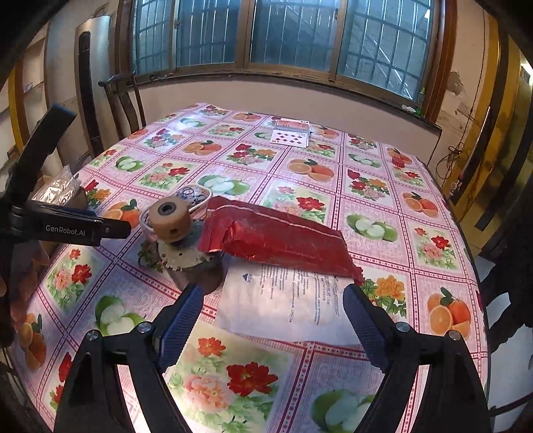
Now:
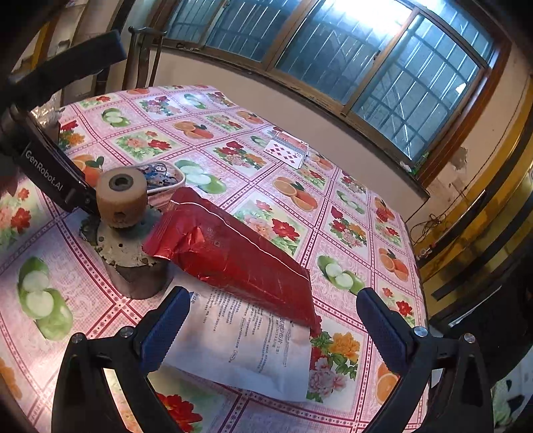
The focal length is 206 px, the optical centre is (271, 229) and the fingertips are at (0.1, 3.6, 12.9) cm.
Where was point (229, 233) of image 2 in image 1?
[260, 219]
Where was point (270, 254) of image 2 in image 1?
[300, 225]
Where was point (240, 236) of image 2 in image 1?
[270, 219]
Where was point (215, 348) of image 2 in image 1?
[275, 313]
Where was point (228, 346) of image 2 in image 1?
[286, 308]
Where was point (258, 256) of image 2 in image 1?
[290, 230]
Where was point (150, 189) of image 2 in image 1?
[188, 208]
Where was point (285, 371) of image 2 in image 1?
[340, 320]
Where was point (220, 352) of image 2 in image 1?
[280, 315]
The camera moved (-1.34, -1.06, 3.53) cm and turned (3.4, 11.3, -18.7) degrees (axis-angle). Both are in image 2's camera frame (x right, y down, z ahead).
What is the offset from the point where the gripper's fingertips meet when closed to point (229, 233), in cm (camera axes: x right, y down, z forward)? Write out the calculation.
Same point in image 1: (260, 219)
Lens distortion: small
Corrected for the turn = (260, 219) rotated by (-3.4, -11.3, 18.7) degrees = (221, 221)
Parallax in y = 221 - 233 = -12 px
Pixels from centre = 221 - 229 = -8 px
Depth = (focal length * move down - pixels from centre * move ahead) / parallax = (206 * (-1.06) - (-8) * 3.53) / (-12) = (-218.36 - (-28.24)) / (-12) = -190.12 / (-12) = 15.8 cm
Right of the camera = (x - centre x) * depth / focal length = (229 - 271) * 15.8 / 206 = -3.2 cm
Down from the camera = (y - centre y) * depth / focal length = (233 - 229) * 15.8 / 206 = 0.3 cm
From the fingertips = (right, down, depth) - fingertips = (-3.2, 0.3, 15.8) - (0.1, 3.6, 12.9) = (-3.3, -3.3, 2.9) cm
Would closing now pinch that exact spot? no
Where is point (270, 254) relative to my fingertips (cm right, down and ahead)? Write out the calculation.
Same point in image 1: (300, 225)
Lens distortion: small
Corrected for the turn = (300, 225) rotated by (-3.4, -11.3, 18.7) degrees = (258, 240)
Parallax in y = 240 - 254 = -14 px
Pixels from centre = 240 - 229 = 11 px
Depth = (focal length * move down - pixels from centre * move ahead) / parallax = (206 * (-1.06) - 11 * 3.53) / (-14) = (-218.36 - 38.83) / (-14) = -257.19 / (-14) = 18.4 cm
Right of the camera = (x - centre x) * depth / focal length = (270 - 271) * 18.4 / 206 = -0.1 cm
Down from the camera = (y - centre y) * depth / focal length = (254 - 229) * 18.4 / 206 = 2.2 cm
From the fingertips = (right, down, depth) - fingertips = (-0.1, 2.2, 18.4) - (0.1, 3.6, 12.9) = (-0.2, -1.4, 5.5) cm
Would closing now pinch that exact spot? no
